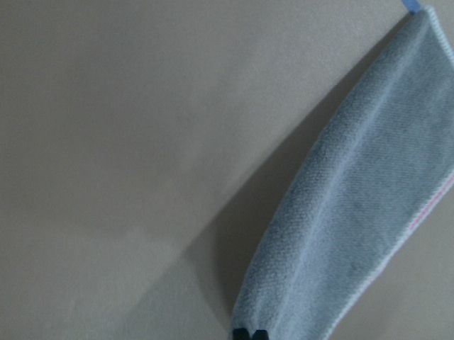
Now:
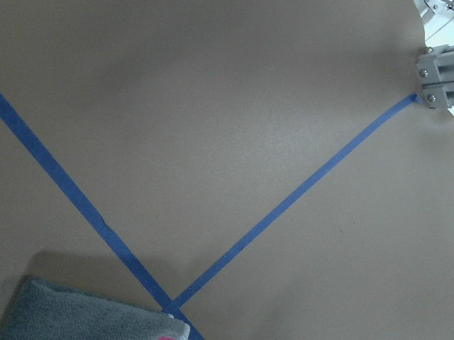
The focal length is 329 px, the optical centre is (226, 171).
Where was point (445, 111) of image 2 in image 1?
out of view
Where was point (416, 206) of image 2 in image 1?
out of view
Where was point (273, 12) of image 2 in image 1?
out of view
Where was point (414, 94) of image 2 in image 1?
out of view
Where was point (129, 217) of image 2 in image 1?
out of view
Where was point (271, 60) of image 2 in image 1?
out of view
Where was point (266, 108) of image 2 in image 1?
out of view
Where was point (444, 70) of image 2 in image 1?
out of view
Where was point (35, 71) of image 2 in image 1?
out of view
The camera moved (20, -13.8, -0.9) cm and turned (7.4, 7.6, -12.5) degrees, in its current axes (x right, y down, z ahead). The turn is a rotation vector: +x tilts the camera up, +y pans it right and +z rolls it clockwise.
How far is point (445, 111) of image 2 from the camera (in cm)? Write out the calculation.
Match in image 1: out of view, so can't triangulate
Estimated depth ≈ 41.9 cm
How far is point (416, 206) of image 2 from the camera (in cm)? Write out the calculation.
Match in image 1: out of view, so can't triangulate
Estimated depth ≈ 41.6 cm
